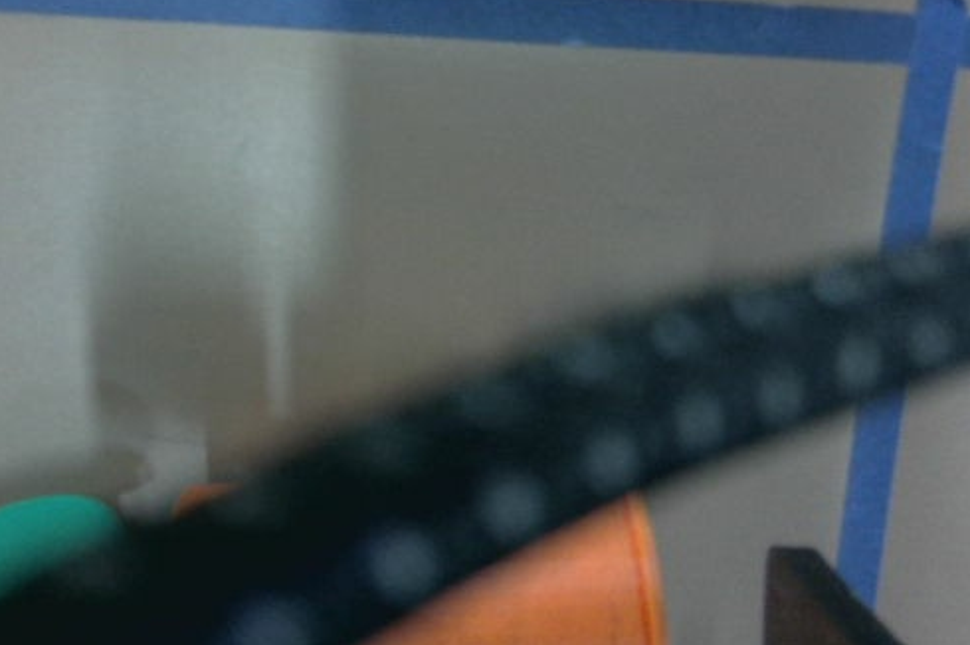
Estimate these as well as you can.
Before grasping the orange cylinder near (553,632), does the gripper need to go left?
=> No
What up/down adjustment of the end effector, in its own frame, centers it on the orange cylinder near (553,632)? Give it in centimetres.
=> Down 0.8 cm
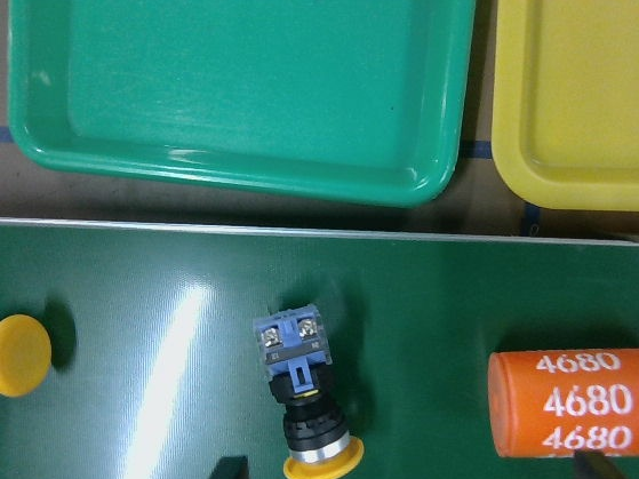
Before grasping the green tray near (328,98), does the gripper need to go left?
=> Yes
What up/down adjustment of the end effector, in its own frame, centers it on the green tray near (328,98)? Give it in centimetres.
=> Up 14.5 cm
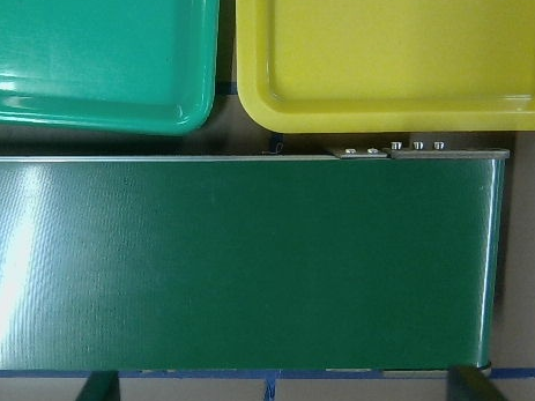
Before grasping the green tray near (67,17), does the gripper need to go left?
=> Yes
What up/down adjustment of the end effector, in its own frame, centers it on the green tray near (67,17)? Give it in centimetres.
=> Up 16.2 cm
